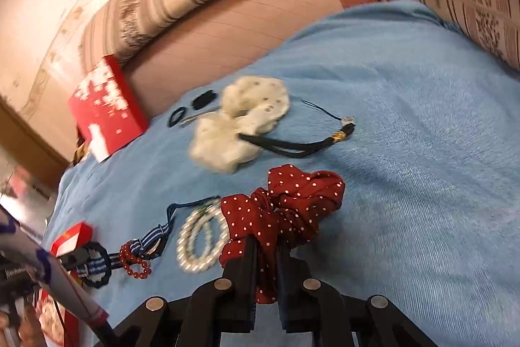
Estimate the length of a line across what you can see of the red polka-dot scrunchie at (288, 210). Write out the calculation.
Real span ≈ 5.1 cm
Edges: (233, 195), (303, 243)
Span in the image = √((303 − 233)² + (243 − 195)²) = 85 px
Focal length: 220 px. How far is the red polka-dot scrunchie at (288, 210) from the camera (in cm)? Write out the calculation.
Distance from the camera = focal length × real span ÷ span in the image = 220 × 5.1 ÷ 85 = 13.2 cm
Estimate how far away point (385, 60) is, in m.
0.214
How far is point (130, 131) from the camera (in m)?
0.465
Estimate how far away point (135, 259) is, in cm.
20.7
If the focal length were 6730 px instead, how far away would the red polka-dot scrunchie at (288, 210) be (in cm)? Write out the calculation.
Distance from the camera = focal length × real span ÷ span in the image = 6730 × 5.1 ÷ 85 = 403.8 cm
